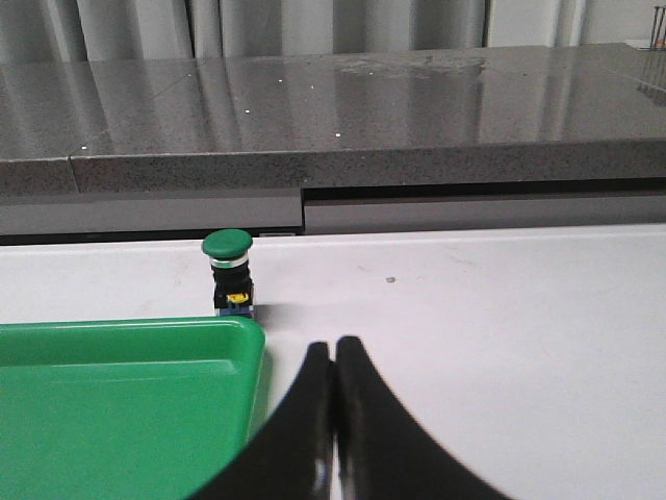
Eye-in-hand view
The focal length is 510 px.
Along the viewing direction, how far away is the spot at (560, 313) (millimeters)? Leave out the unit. 426
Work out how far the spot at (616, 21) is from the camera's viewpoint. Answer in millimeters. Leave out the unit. 1043
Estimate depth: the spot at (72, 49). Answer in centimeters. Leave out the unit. 109.8
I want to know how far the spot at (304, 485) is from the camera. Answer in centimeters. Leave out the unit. 6.3
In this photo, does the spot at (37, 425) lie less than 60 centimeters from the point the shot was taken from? Yep.
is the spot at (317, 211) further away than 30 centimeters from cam Yep.
